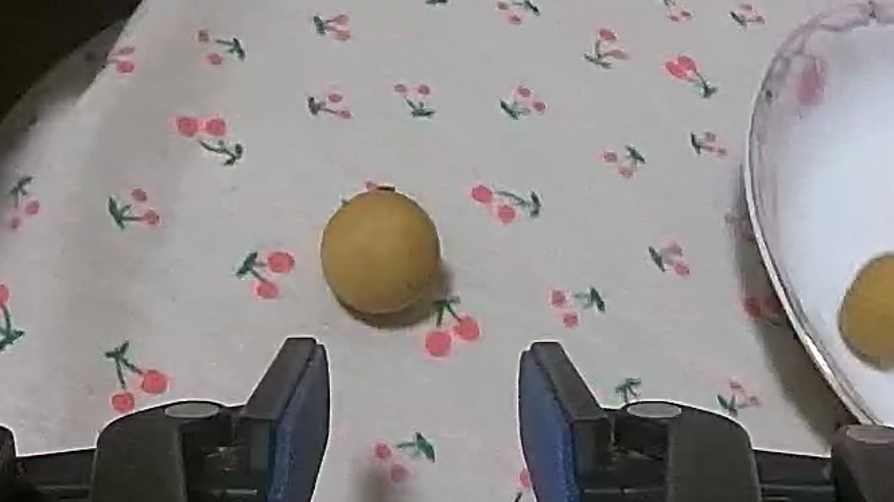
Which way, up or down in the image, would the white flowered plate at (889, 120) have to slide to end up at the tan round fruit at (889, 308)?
down
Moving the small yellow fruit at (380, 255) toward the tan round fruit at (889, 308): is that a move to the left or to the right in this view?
right
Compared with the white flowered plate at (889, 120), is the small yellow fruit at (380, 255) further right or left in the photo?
left
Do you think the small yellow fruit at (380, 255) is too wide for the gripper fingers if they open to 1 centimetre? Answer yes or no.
Yes.
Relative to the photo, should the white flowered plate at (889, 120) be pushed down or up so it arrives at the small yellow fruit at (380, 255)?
down
